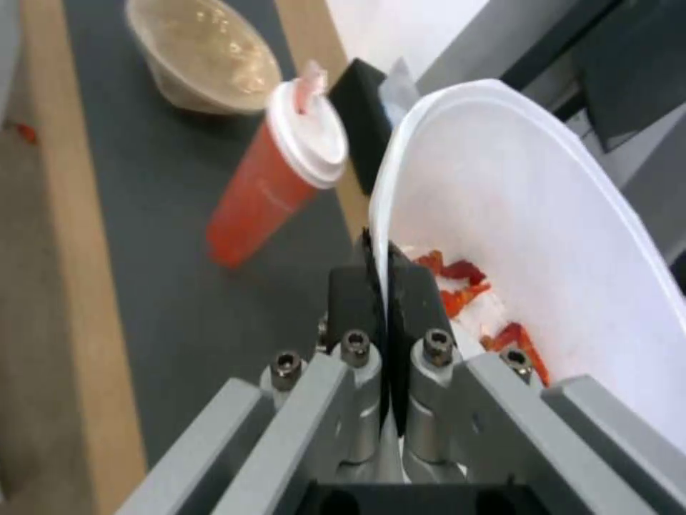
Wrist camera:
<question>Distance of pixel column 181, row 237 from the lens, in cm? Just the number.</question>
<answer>40.9</answer>
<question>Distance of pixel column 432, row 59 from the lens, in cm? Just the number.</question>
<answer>77.1</answer>
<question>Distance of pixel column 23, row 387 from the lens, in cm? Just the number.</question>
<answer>28.4</answer>
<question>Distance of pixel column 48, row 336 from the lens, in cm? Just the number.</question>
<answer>30.3</answer>
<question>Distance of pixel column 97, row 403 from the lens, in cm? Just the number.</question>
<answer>30.9</answer>
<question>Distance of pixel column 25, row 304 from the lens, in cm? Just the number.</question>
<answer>30.1</answer>
